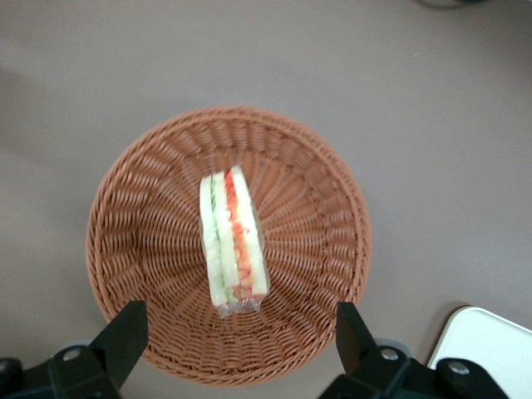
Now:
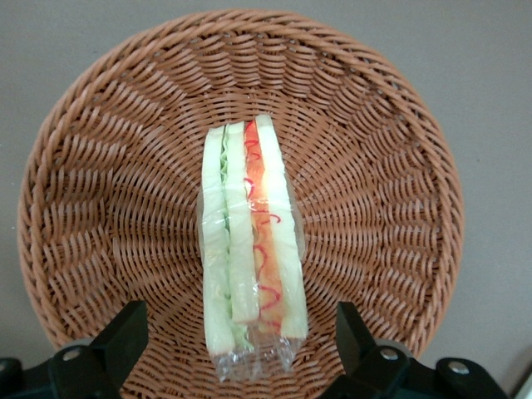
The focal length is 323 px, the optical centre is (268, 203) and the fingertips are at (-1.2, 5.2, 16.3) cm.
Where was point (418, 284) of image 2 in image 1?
[348, 266]
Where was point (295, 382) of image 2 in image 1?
[275, 343]
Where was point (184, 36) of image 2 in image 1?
[183, 126]
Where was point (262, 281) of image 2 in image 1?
[240, 265]
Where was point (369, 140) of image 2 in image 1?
[308, 174]
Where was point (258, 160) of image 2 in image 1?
[233, 197]
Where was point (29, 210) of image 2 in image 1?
[93, 241]
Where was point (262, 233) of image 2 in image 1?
[238, 239]
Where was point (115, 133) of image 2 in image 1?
[141, 186]
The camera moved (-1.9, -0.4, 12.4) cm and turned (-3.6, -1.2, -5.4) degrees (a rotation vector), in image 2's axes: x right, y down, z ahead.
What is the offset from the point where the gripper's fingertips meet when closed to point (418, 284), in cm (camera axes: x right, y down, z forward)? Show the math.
In image 1: (348, 266)
Lens distortion: small
Without the rotation = (348, 266) rotated by (3.6, 1.2, 5.4) degrees = (349, 253)
Disparity in x = 349 − 418 = -69 px
Pixels from centre = 349 − 268 = 81 px
Depth = (focal length × move right − pixels from centre × move ahead) ÷ disparity = (323 × (-1.9) − 81 × 12.4) ÷ (-69) = (-613.7 − 1004.4) ÷ (-69) = -1618.1 ÷ (-69) = 23.5 cm
Right of the camera = (x − centre x) × depth ÷ focal length = (418 − 268) × 23.5 ÷ 323 = 10.9 cm
Down from the camera = (y − centre y) × depth ÷ focal length = (284 − 203) × 23.5 ÷ 323 = 5.9 cm
Offset = (right, down, depth) − fingertips = (10.9, 5.9, 23.5) − (-1.2, 5.2, 16.3) = (12.1, 0.7, 7.2) cm
Would the fingertips close on that exact spot? no
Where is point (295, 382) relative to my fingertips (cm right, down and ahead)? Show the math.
In image 1: (275, 343)
Lens distortion: small
Without the rotation = (275, 343) rotated by (3.6, 1.2, 5.4) degrees = (270, 320)
Disparity in y = 320 − 382 = -62 px
Pixels from centre = 320 − 203 = 117 px
Depth = (focal length × move down − pixels from centre × move ahead) ÷ disparity = (323 × (-0.4) − 117 × 12.4) ÷ (-62) = (-129.2 − 1450.8) ÷ (-62) = -1580 ÷ (-62) = 25.5 cm
Right of the camera = (x − centre x) × depth ÷ focal length = (295 − 268) × 25.5 ÷ 323 = 2.1 cm
Down from the camera = (y − centre y) × depth ÷ focal length = (382 − 203) × 25.5 ÷ 323 = 14.1 cm
Offset = (right, down, depth) − fingertips = (2.1, 14.1, 25.5) − (-1.2, 5.2, 16.3) = (3.3, 8.9, 9.2) cm
Would the fingertips close on that exact spot? no
